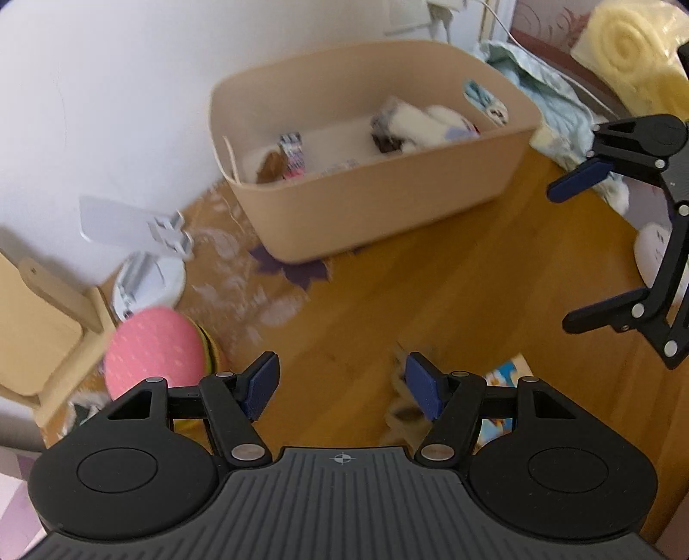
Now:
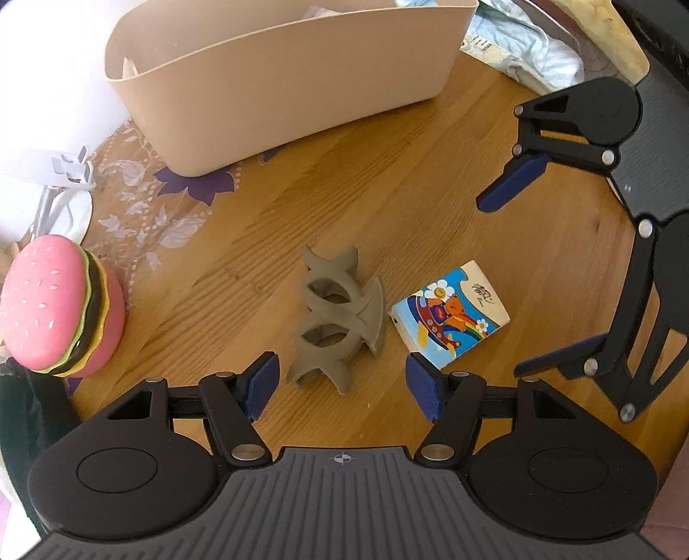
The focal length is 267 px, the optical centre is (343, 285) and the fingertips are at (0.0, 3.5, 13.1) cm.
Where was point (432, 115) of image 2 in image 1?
[494, 216]
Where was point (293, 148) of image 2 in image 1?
[378, 246]
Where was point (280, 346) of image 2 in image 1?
[369, 416]
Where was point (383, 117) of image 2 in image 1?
[452, 218]
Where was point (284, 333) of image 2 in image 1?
[373, 406]
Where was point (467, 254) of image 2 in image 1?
[517, 348]
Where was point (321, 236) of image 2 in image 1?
[403, 328]
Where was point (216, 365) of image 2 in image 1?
[313, 430]
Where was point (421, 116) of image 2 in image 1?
[484, 218]
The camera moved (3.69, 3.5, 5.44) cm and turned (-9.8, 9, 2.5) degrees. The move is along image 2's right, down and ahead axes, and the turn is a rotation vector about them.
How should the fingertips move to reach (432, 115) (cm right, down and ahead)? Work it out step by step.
In image 1: (494, 216)
Lens distortion: too large to triangulate
Depth by eye ≈ 23.6 cm
Right of the camera ≈ 9.7 cm
Down from the camera ≈ -18.6 cm
From the fingertips = (right, down, depth) − fingertips = (9.7, -18.6, 23.6) − (0.0, 3.5, 13.1) = (9.7, -22.1, 10.5) cm
Between the fingers? no
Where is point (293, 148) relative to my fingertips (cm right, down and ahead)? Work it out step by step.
In image 1: (378, 246)
Lens distortion: too large to triangulate
Depth by eye ≈ 23.5 cm
Right of the camera ≈ -4.9 cm
Down from the camera ≈ -13.5 cm
From the fingertips = (right, down, depth) − fingertips = (-4.9, -13.5, 23.5) − (0.0, 3.5, 13.1) = (-4.9, -17.0, 10.4) cm
Between the fingers? no
